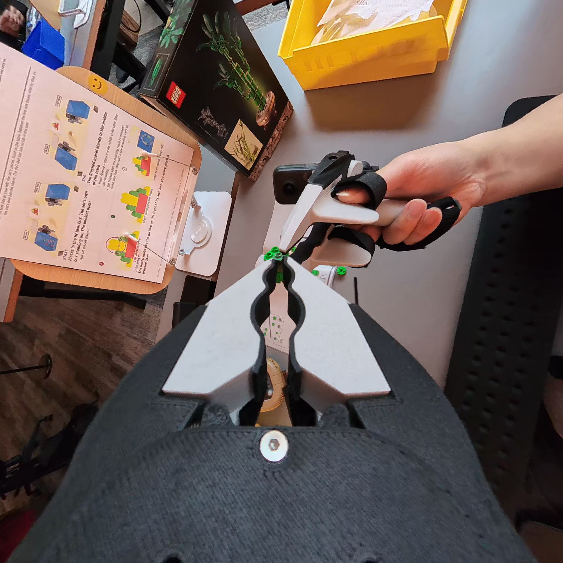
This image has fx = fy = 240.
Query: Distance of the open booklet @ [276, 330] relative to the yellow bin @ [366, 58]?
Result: They're about 53.8 cm apart.
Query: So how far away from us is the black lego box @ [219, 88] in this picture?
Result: It's about 41.2 cm away.
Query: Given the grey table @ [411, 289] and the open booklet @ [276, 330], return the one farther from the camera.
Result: the open booklet
